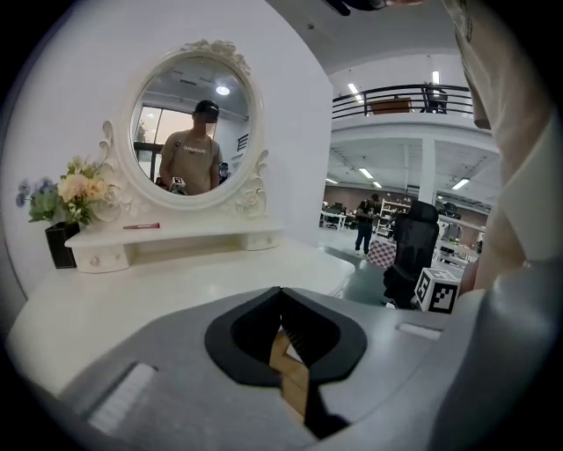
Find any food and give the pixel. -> Not in frame
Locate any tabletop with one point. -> (175, 299)
